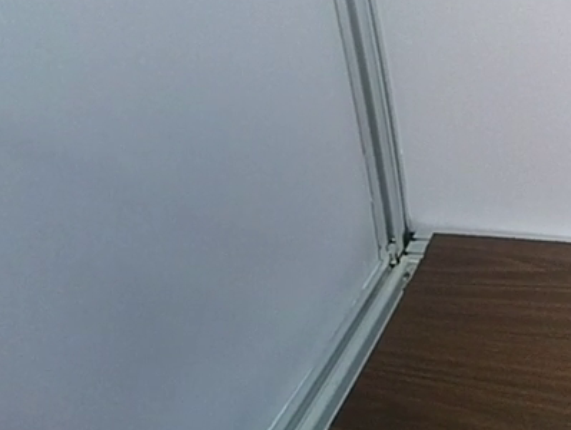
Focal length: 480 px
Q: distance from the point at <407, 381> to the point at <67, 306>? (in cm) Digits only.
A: 22.8
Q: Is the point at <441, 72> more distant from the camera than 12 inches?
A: yep
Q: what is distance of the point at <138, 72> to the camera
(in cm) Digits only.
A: 23.2
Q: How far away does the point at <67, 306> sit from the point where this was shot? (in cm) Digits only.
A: 19.3
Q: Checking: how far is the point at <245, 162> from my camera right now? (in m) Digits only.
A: 0.310
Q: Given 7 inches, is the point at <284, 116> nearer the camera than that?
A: nope
